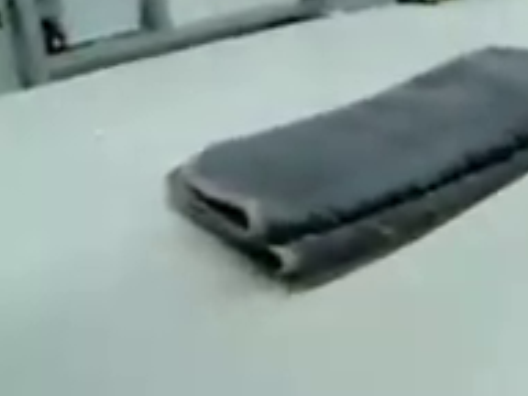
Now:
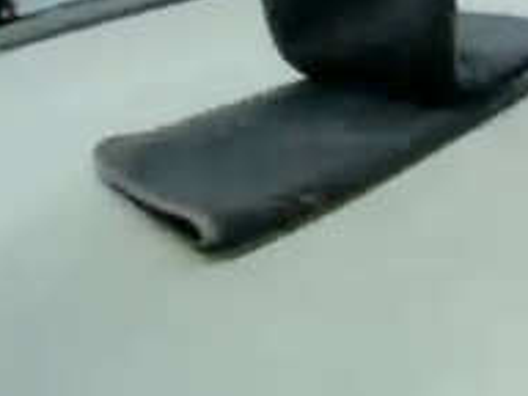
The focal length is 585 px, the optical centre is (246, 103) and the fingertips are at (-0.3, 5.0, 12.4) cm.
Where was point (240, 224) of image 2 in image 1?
[318, 251]
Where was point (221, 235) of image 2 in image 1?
[300, 262]
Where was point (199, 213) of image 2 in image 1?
[281, 238]
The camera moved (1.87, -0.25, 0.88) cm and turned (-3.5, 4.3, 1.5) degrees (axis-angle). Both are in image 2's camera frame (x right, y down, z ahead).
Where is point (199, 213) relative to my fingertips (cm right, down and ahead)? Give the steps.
Match in image 1: (281, 238)
Lens distortion: small
Corrected for the turn = (281, 238) rotated by (3.5, -4.3, -1.5) degrees = (240, 200)
Disparity in x = 240 − 199 = 41 px
Pixels from centre = 240 − 246 = -6 px
Depth = (focal length × move right − pixels from centre × move ahead) / disparity = (585 × 1.87 − (-6) × 0.88) / 41 = (1093.95 − (-5.28)) / 41 = 1099.23 / 41 = 26.8 cm
Right of the camera = (x − centre x) × depth / focal length = (199 − 246) × 26.8 / 585 = -2.2 cm
Down from the camera = (y − centre y) × depth / focal length = (213 − 103) × 26.8 / 585 = 5.0 cm
Offset = (right, down, depth) − fingertips = (-2.2, 5.0, 26.8) − (-0.3, 5.0, 12.4) = (-1.9, 0.0, 14.4) cm
Between the fingers? no
